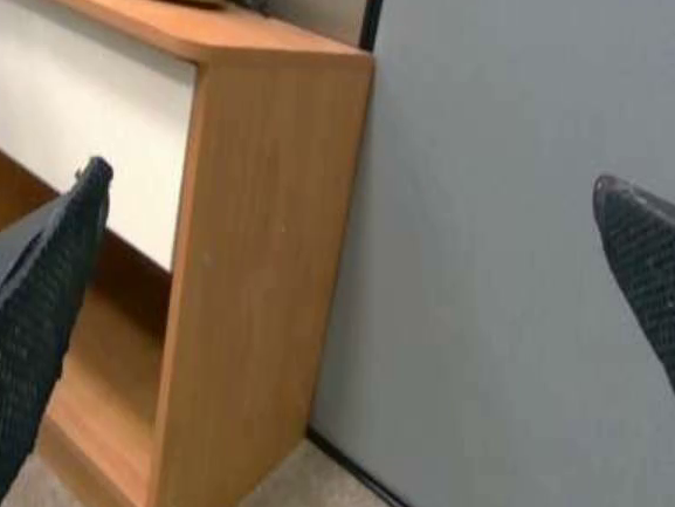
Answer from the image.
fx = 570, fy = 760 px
> Need depth of the spot at [470, 321] from the camera.
Depth: 0.634 metres.
> i need the depth for the spot at [524, 192]
Close to 0.588 metres.
> What's the distance from my viewpoint to the spot at [254, 303]?
Close to 0.574 metres.
> Say how far the spot at [470, 321] is from the spot at [6, 129].
Approximately 0.518 metres.
> Q: distance between the spot at [566, 365] and the spot at [217, 444]?
~0.357 metres
> How much distance separates the camera from the spot at [129, 459]?
The camera is 0.573 metres from the spot at [129, 459].
